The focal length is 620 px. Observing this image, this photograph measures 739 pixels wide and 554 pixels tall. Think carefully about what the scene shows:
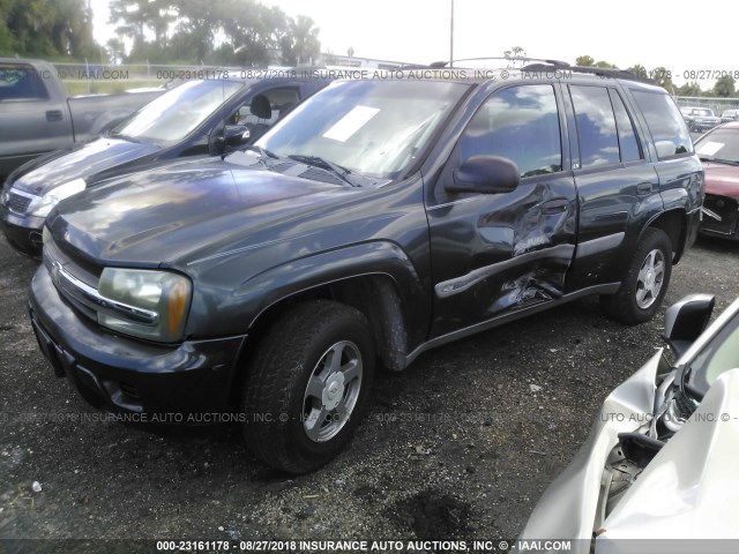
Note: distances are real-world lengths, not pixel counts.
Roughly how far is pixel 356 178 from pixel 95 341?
4.59 feet

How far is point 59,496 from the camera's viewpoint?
2641mm

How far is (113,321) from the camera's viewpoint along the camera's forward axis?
2.43 metres

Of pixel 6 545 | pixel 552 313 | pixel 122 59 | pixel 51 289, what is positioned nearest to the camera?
pixel 6 545

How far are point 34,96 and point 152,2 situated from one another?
55589 millimetres

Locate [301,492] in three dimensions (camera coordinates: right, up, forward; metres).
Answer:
(-0.29, -0.94, 2.71)

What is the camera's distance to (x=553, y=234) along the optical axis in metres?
3.61

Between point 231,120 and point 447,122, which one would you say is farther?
point 231,120

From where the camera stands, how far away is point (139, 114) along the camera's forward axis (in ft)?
20.4

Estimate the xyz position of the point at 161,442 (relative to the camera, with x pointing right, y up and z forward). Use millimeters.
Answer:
(-1017, -809, 3033)

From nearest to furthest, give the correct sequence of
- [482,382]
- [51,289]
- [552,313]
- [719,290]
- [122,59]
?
[51,289] < [482,382] < [552,313] < [719,290] < [122,59]

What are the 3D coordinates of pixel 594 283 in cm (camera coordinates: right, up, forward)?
(150, -4, 416)

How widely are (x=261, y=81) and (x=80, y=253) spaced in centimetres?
395

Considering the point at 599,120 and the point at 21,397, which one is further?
the point at 599,120

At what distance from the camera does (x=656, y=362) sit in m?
2.33

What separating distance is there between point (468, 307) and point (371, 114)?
3.86 ft

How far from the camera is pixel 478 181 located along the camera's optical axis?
298 cm

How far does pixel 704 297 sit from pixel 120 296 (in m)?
2.30

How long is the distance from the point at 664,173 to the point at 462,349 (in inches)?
75.4

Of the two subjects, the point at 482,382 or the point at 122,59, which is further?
the point at 122,59

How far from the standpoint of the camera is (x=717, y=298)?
554 cm

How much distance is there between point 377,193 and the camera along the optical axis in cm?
289

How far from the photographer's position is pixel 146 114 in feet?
20.1
